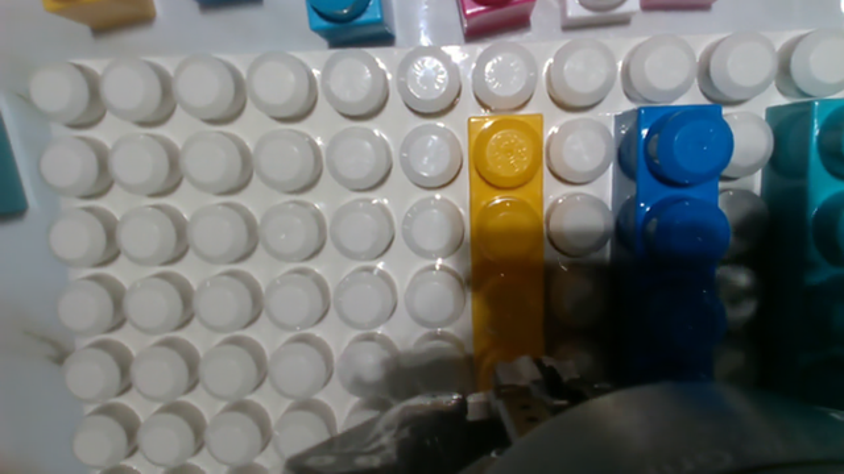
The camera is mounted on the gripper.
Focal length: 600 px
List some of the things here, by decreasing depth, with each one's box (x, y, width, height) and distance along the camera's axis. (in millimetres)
1. blue toy brick: [0, 117, 28, 100], 297 mm
2. white studded baseplate: [33, 36, 692, 435], 262 mm
3. yellow toy brick: [468, 115, 77, 275], 234 mm
4. blue toy brick: [762, 100, 82, 308], 231 mm
5. blue toy brick: [613, 105, 122, 278], 218 mm

